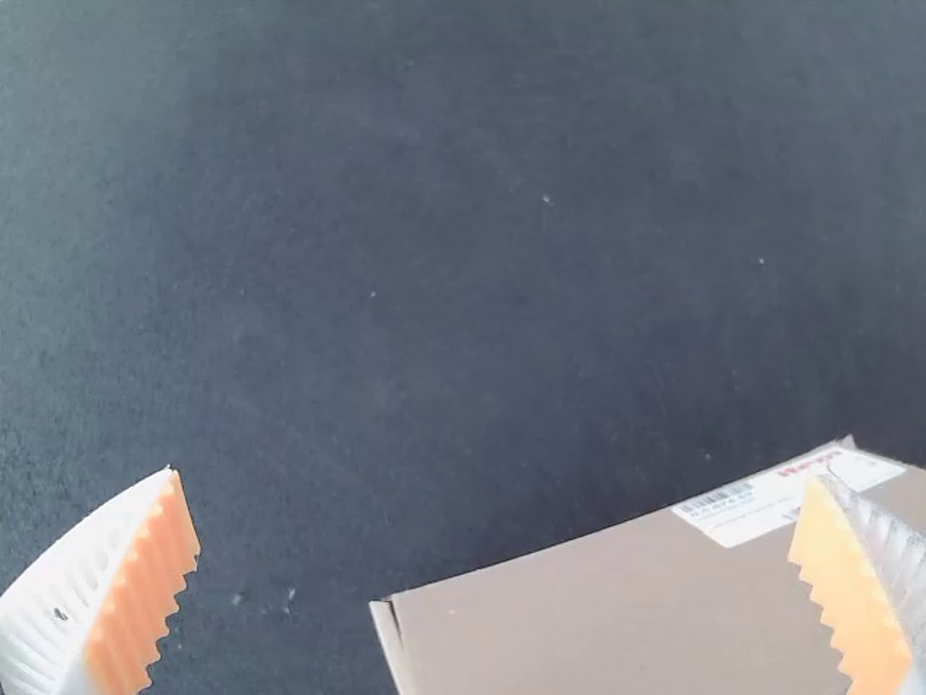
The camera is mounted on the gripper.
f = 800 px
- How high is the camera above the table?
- 33.4 centimeters
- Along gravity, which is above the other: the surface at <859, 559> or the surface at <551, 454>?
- the surface at <859, 559>
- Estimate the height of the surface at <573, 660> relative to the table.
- 9.2 centimeters
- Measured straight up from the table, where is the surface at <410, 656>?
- 9.1 centimeters
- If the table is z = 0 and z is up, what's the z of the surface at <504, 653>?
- 9.1 centimeters
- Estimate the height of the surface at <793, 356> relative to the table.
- 0.0 centimeters
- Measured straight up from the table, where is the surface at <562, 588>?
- 9.0 centimeters
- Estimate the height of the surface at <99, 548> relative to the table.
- 23.1 centimeters
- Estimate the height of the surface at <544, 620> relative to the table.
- 9.1 centimeters
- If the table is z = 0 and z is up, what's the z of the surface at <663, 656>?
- 9.3 centimeters
